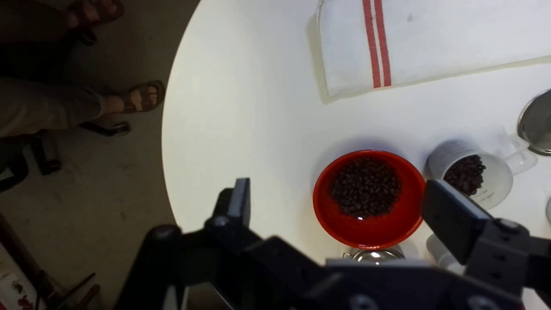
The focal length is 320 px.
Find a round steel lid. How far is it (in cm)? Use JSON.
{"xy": [534, 121], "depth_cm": 44.0}
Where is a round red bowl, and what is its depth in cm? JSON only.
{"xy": [373, 233], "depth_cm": 48.9}
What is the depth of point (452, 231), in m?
0.136
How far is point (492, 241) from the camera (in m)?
0.102
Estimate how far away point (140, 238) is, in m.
1.542
